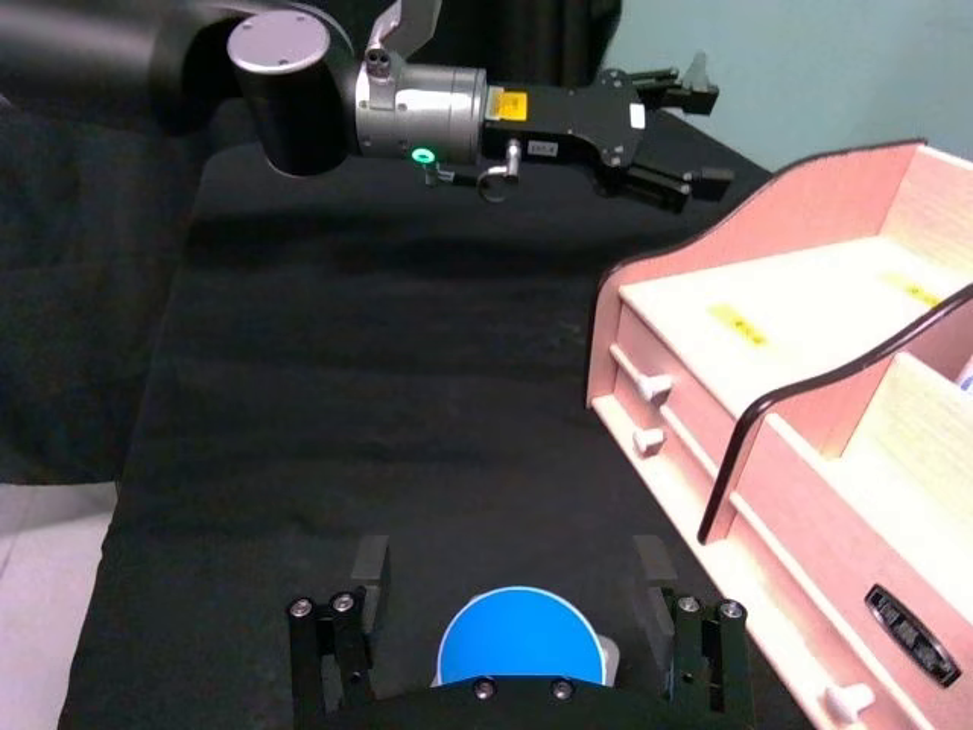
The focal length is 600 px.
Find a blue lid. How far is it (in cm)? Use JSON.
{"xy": [511, 631], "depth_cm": 20.2}
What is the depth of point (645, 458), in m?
0.32
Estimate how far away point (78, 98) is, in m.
0.35
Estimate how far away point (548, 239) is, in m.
0.53
